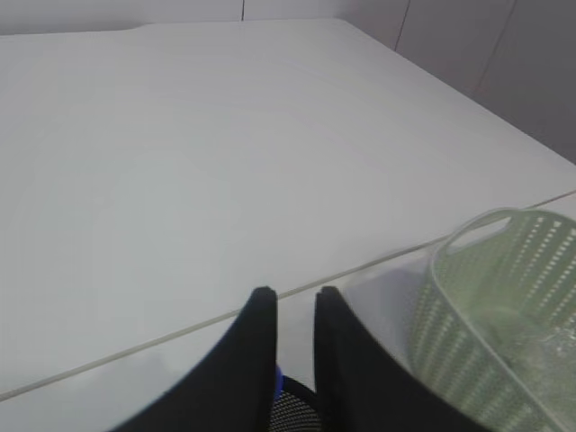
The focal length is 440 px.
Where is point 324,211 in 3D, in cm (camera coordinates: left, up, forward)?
(-3.5, -1.1, 43.2)

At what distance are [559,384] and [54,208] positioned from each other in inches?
15.81

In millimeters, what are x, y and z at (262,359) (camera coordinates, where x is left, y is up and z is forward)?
(5, -30, 84)

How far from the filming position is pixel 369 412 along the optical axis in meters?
0.065

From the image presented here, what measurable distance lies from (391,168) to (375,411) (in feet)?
1.504

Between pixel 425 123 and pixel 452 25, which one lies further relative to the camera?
pixel 452 25

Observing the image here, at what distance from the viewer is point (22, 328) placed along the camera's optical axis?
0.299m

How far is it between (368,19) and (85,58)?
23.03 inches

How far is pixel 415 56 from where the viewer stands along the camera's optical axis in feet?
3.503

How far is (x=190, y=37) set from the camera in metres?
0.724

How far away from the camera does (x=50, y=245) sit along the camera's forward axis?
355 mm

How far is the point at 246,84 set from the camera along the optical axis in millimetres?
623

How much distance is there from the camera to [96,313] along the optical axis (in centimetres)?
31.4

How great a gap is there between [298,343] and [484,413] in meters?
0.125

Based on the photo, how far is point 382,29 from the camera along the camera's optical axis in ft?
3.194

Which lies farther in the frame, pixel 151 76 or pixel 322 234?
pixel 151 76

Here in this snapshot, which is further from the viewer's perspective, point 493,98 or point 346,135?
point 493,98
